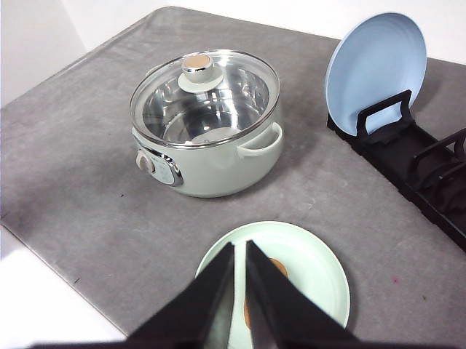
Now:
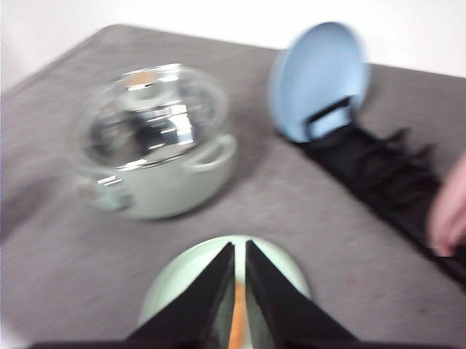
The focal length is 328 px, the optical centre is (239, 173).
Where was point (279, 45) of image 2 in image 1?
[334, 35]
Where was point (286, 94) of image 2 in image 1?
[342, 85]
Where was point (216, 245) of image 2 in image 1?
[260, 229]
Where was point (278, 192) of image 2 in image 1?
[324, 184]
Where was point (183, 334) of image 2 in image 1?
on the gripper
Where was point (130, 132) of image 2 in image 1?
[184, 112]
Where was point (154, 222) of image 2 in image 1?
[200, 202]
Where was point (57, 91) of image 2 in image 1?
[112, 68]
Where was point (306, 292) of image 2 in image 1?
[344, 286]
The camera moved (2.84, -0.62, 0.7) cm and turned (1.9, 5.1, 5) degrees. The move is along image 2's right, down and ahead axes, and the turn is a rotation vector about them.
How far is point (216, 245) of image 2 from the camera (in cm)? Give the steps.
In image 1: (260, 229)
Lens distortion: small
Without the rotation = (260, 229) rotated by (-1.9, -5.1, -5) degrees = (236, 239)
Shift in x = 236 − 216 = 20 px
Pixels from centre = 236 − 239 = -3 px
Depth = (focal length × move right − pixels from centre × move ahead) / shift = (328 × 2.84 − (-3) × 0.7) / 20 = (931.52 − (-2.1)) / 20 = 933.62 / 20 = 46.7 cm
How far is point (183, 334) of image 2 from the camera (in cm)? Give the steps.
In image 1: it moves with the camera, so can't triangulate
Estimated depth ≈ 6.9 cm
